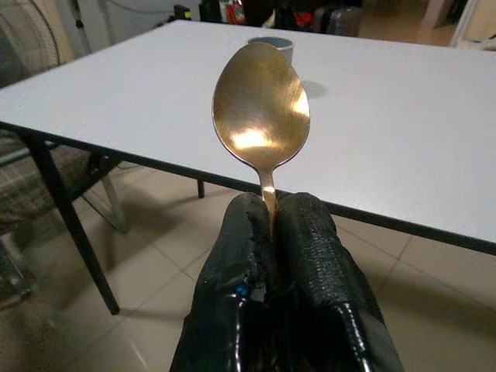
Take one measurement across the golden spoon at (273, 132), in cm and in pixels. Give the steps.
Actual span ≈ 3.6 cm
Endpoints: (231, 154), (309, 114)
Span in pixels = √((309 - 231)² + (154 - 114)²) = 88 px
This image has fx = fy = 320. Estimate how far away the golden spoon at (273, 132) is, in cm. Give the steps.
Distance = focal length · actual span / span in pixels = 320 · 3.6 / 88 = 13.1 cm
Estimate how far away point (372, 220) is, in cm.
29.2
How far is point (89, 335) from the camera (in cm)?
83.1
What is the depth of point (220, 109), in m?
0.125
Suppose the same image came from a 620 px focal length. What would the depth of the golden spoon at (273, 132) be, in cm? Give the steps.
Distance = focal length · actual span / span in pixels = 620 · 3.6 / 88 = 25.4 cm
